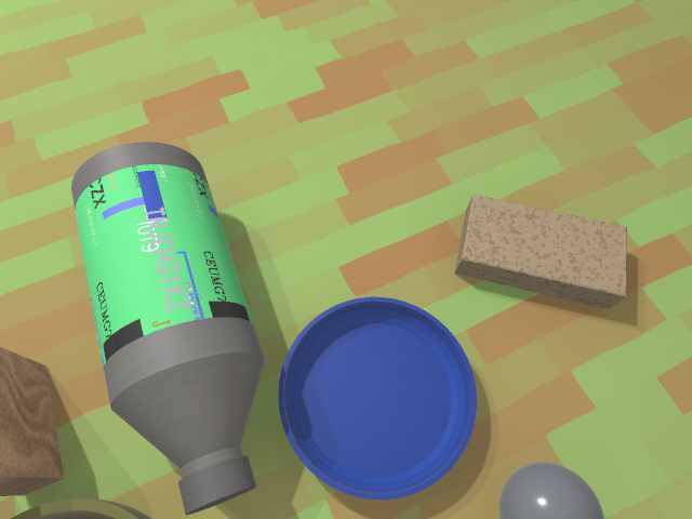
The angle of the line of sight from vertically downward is 25 degrees.
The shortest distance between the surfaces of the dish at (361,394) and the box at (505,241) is 3.6cm.
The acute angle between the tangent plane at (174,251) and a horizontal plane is 23 degrees.
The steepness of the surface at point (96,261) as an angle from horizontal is 39 degrees.
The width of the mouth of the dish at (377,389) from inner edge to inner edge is 9.4cm.
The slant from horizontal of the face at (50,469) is 90 degrees.
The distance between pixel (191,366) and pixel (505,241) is 17.8cm.
